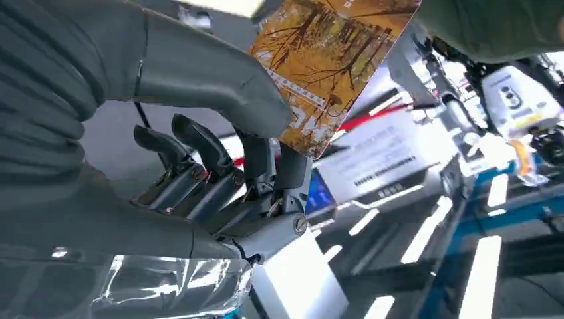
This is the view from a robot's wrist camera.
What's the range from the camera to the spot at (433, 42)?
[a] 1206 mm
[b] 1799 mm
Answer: b
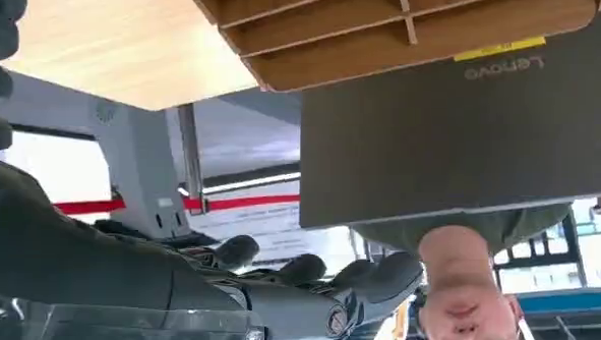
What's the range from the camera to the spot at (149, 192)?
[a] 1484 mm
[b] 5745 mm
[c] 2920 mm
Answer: a
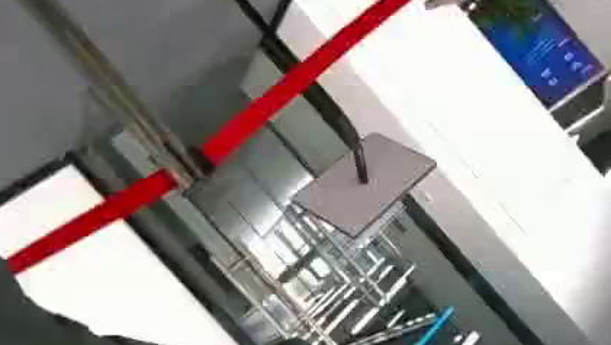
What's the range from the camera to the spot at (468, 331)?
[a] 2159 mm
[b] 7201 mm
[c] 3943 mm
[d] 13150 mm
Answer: c
